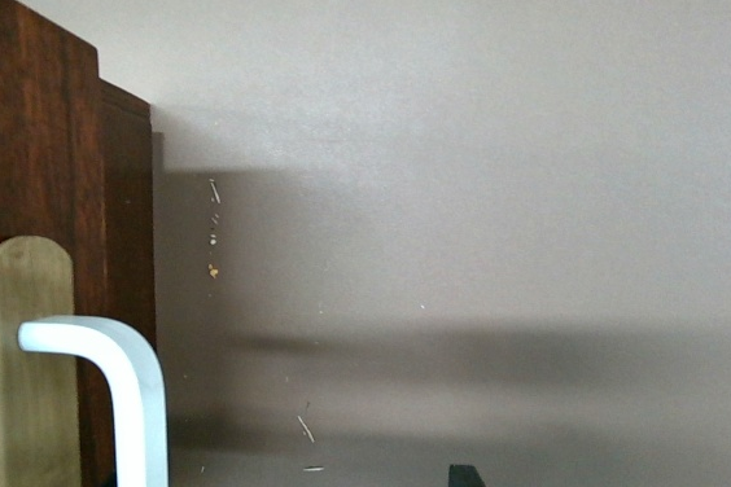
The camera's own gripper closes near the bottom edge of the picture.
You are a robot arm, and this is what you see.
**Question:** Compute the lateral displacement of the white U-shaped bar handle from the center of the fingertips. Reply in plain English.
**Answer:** In the left-right direction, the white U-shaped bar handle is displaced from the claw by 4.4 cm left.

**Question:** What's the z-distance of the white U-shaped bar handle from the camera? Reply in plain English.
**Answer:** As far as I can tell, the white U-shaped bar handle is 12.1 cm from the camera.

